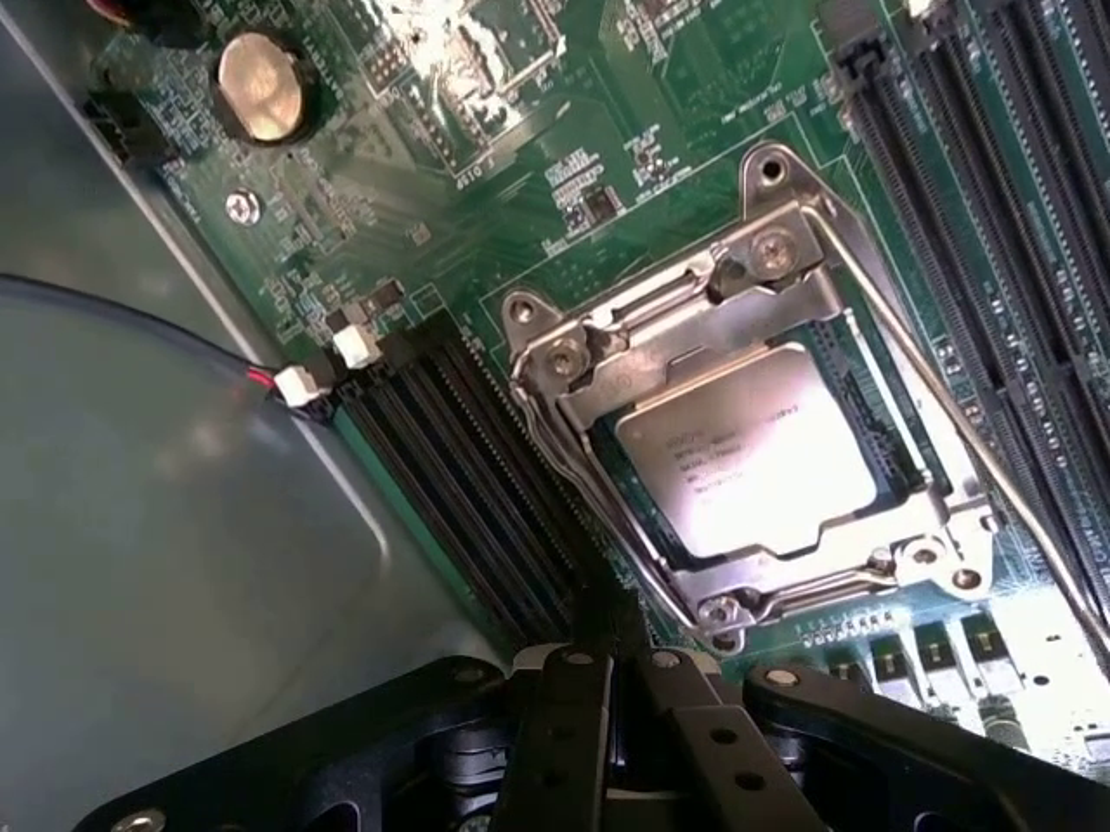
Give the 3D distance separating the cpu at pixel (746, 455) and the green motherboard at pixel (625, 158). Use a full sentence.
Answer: The cpu and the green motherboard sit about 6.3 centimeters from each other.
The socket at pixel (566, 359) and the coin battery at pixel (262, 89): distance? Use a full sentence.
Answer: The socket and the coin battery sit about 8.3 centimeters from each other.
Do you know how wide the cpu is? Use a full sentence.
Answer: A gripper closing on the cpu needs an opening of about 4.2 centimeters.
